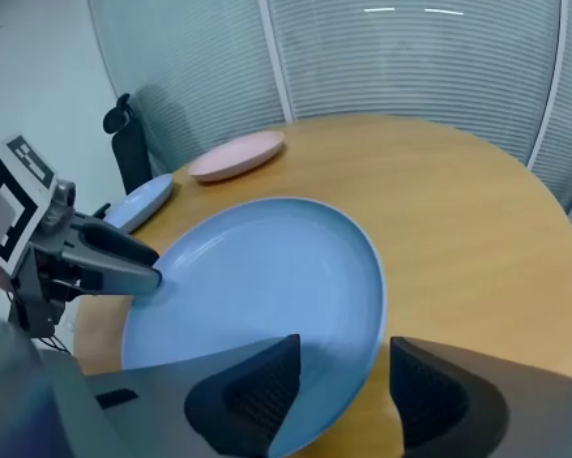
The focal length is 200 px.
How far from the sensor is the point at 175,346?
0.518ft

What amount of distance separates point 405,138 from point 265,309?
1.776ft

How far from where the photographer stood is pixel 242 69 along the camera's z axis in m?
0.830

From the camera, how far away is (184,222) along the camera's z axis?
409 mm

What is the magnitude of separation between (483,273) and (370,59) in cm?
88.9

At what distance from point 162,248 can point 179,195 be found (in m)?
0.226

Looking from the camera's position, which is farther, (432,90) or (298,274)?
(432,90)

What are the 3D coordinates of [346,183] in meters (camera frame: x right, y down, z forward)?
(0.108, -0.085, 0.344)

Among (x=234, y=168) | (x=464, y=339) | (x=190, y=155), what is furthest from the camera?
(x=190, y=155)

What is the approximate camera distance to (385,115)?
66.0 centimetres

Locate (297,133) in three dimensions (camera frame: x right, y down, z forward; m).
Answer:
(0.029, -0.338, 0.672)

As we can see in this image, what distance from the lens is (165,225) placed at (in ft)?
1.416

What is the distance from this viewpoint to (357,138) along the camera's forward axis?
509 mm

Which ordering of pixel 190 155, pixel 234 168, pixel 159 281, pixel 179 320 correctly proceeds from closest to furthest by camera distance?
pixel 179 320 < pixel 159 281 < pixel 234 168 < pixel 190 155

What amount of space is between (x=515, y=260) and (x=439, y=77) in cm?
85.0

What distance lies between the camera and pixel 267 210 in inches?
8.48

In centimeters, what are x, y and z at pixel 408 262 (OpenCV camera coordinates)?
(13.2, 3.8, 18.7)

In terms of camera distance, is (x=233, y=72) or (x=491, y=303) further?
(x=233, y=72)

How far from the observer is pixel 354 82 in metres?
0.700

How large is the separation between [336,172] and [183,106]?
1190 mm

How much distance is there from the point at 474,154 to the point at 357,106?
1.938 ft

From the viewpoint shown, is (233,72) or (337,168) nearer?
(337,168)

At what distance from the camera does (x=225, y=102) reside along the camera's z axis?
3.191 ft
